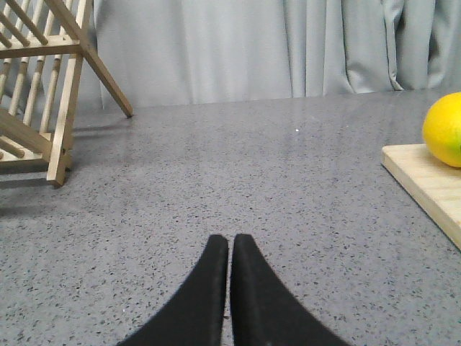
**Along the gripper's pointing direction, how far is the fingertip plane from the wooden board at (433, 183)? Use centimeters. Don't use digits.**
seventeen centimetres

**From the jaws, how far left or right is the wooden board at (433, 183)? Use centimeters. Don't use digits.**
seventeen centimetres right

